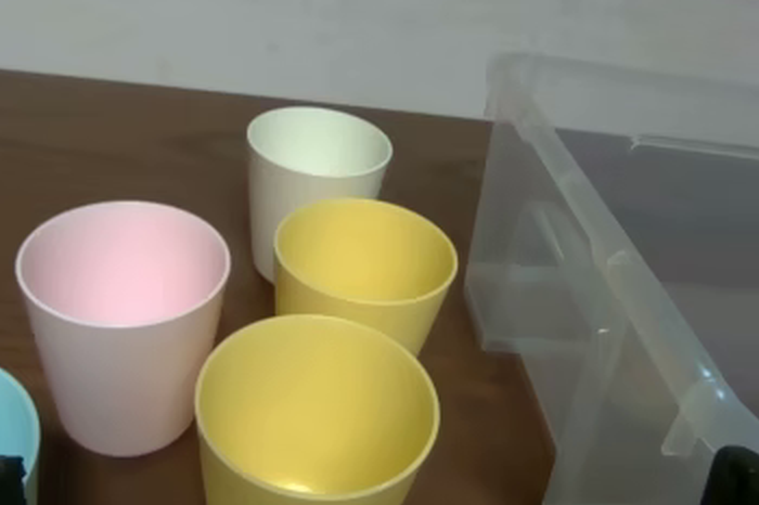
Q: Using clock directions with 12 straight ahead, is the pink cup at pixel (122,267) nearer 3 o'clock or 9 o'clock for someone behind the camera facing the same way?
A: 9 o'clock
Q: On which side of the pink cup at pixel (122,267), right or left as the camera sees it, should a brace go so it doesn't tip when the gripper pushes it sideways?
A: Left
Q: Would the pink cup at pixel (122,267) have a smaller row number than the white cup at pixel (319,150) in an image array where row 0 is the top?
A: No
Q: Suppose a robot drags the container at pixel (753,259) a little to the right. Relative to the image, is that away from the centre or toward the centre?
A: Away from the centre
